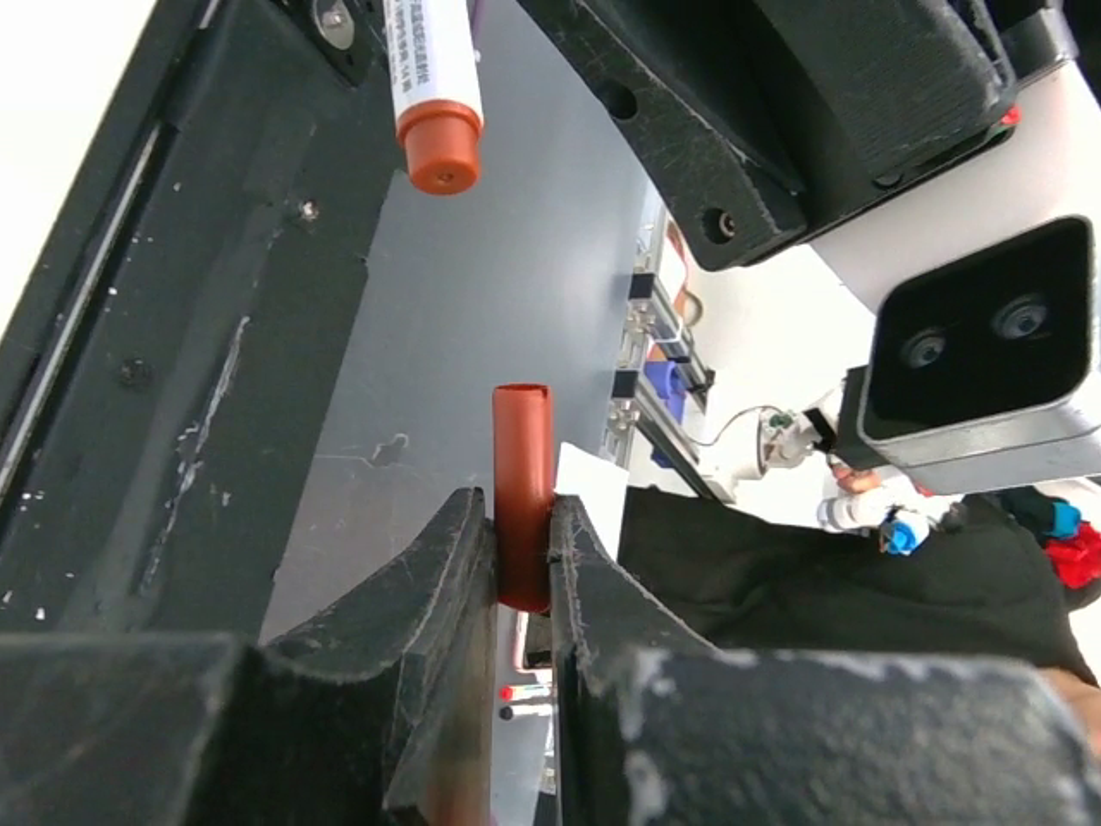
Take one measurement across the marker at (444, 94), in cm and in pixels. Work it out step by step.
Real span ~ 1.0 cm
Endpoints: (394, 100), (478, 91)
Span in the image = sqrt((478 - 394)**2 + (100 - 91)**2) = 84 px
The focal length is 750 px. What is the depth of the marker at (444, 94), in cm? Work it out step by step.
Depth = focal length * real span / span in the image = 750 * 1.0 / 84 = 8.9 cm
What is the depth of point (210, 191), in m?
0.343
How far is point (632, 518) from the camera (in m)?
1.032
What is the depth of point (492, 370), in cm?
57.0
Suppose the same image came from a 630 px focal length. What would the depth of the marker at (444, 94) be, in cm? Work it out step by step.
Depth = focal length * real span / span in the image = 630 * 1.0 / 84 = 7.5 cm
